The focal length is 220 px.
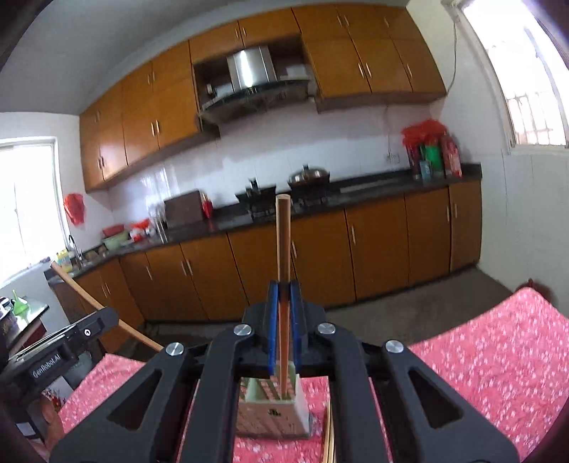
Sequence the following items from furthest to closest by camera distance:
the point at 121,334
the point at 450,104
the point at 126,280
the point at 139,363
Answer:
the point at 126,280
the point at 121,334
the point at 450,104
the point at 139,363

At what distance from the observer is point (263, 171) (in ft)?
6.025

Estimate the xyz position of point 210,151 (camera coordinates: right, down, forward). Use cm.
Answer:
(-67.3, -73.1, 183.3)

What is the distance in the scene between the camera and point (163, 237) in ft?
5.377

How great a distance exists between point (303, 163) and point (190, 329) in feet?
5.569

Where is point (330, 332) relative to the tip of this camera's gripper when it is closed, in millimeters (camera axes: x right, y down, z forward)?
(16, 1, -55)

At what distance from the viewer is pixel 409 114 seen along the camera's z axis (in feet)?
5.214

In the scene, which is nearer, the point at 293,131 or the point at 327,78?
the point at 327,78

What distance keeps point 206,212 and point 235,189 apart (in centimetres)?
33.3

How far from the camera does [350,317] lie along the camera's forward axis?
4.496ft

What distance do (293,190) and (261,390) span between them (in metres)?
1.443

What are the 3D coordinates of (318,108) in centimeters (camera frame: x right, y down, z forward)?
(28.1, -100.6, 158.6)

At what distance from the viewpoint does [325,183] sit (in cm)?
151.5

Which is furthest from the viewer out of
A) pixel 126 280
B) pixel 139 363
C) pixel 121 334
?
pixel 126 280

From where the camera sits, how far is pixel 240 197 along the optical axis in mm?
1551

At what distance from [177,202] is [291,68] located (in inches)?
64.47

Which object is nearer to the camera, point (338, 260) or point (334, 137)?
point (338, 260)

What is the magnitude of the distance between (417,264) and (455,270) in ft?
1.578

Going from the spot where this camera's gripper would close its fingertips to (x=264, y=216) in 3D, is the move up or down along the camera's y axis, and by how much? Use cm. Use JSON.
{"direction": "up", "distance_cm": 13.1}

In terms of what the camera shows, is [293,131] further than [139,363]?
Yes

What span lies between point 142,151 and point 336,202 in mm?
1627

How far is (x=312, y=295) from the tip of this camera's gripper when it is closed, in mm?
1414

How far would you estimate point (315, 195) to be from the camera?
154.8 cm

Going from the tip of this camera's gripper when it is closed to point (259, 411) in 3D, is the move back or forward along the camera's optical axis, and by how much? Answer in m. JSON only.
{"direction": "forward", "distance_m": 0.058}

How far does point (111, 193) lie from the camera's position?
79.80 inches

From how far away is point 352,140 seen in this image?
1.711 metres

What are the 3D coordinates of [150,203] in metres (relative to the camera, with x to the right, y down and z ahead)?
(-1.413, -0.295, 2.006)
